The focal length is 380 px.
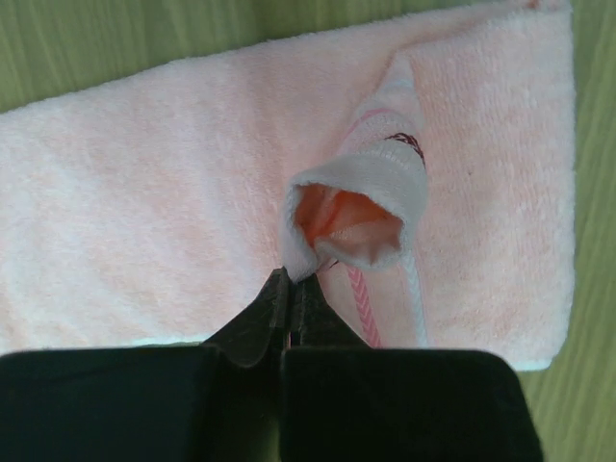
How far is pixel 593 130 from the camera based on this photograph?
7.33 inches

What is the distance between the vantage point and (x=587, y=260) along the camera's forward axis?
21.3 centimetres

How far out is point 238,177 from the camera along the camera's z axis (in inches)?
8.53

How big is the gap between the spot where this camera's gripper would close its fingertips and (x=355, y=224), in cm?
3.8

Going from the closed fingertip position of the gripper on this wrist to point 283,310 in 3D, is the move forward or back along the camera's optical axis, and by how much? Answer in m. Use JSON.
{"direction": "back", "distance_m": 0.048}

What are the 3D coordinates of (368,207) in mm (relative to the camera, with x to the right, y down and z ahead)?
(19, -9, 123)

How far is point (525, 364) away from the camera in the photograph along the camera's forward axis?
0.739 feet

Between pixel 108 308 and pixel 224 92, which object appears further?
pixel 108 308

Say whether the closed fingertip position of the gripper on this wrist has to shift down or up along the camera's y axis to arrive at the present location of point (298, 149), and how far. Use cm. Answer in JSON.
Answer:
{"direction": "up", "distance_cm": 6.3}

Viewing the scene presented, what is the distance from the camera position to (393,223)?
0.12m

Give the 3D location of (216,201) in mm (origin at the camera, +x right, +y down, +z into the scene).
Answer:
(-56, -21, 225)

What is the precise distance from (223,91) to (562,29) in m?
0.16

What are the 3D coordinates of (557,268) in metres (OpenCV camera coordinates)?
(0.135, 0.017, 0.204)

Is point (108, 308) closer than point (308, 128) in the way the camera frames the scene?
No

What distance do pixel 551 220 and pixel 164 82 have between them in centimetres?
21.8

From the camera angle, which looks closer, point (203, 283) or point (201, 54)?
point (201, 54)

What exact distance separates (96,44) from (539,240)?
0.851 ft

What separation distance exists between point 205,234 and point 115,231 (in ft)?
0.20

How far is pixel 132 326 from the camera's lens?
0.27 metres

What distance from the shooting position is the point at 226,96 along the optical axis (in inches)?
7.81

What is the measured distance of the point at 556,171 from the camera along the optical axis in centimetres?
18.8

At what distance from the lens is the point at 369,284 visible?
21.6 centimetres

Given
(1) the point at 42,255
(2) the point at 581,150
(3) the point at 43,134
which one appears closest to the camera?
(2) the point at 581,150

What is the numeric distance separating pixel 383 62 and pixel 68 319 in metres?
0.28

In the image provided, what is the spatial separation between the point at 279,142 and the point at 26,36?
149 mm

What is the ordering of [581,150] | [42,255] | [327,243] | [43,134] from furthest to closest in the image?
[42,255] → [43,134] → [581,150] → [327,243]

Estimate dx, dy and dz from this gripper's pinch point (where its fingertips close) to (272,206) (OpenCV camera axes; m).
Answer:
(-0.016, -0.034, 0.071)
